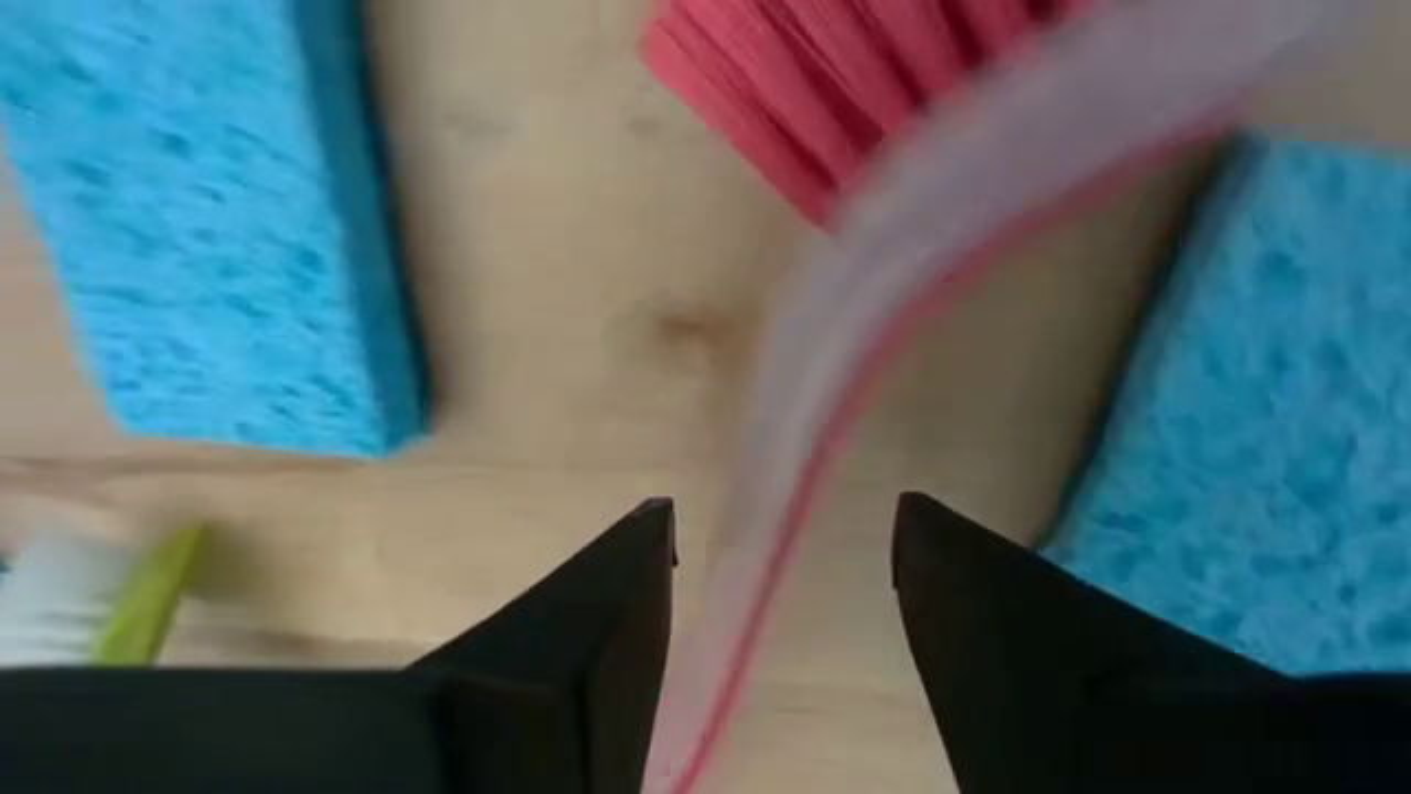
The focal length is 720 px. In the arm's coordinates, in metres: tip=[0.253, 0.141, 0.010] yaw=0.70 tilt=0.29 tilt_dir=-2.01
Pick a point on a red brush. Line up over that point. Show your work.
Red brush: pixel (810, 76)
Spot straight below the gripper: (786, 499)
Error right in the image: about 0.000 m
Error up in the image: about 0.062 m
Image right, in the arm's axes = (cos(yaw), sin(yaw)) = (cos(0.70), sin(0.70)) = (0.765, 0.644)
Image up, in the arm's axes = (-sin(yaw), cos(yaw)) = (-0.644, 0.765)
Move = error right * image right + error up * image up = 0.000 * (0.765, 0.644) + 0.062 * (-0.644, 0.765) = (-0.040, 0.047) m
New position = tip + move = (0.253, 0.141) + (-0.040, 0.047) = (0.213, 0.188) m
Distance to move = sqrt((-0.040)^2 + 0.047^2) = 0.062 m
Lined up to begin with (within 0.02 m)? 0.062 >= 0.02, so no
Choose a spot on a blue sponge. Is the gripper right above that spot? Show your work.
Blue sponge: pixel (184, 102)
Spot straight below the gripper: (786, 499)
Error right in the image: about -0.092 m
Error up in the image: about 0.057 m
Image right, in the arm's axes = (cos(yaw), sin(yaw)) = (cos(0.70), sin(0.70)) = (0.765, 0.644)
Image up, in the arm's axes = (-sin(yaw), cos(yaw)) = (-0.644, 0.765)
Move = error right * image right + error up * image up = -0.092 * (0.765, 0.644) + 0.057 * (-0.644, 0.765) = (-0.107, -0.016) m
New position = tip + move = (0.253, 0.141) + (-0.107, -0.016) = (0.146, 0.125) m
Distance to move = sqrt((-0.107)^2 + (-0.016)^2) = 0.108 m
Lined up (within 0.02 m)? 0.108 >= 0.02, so no
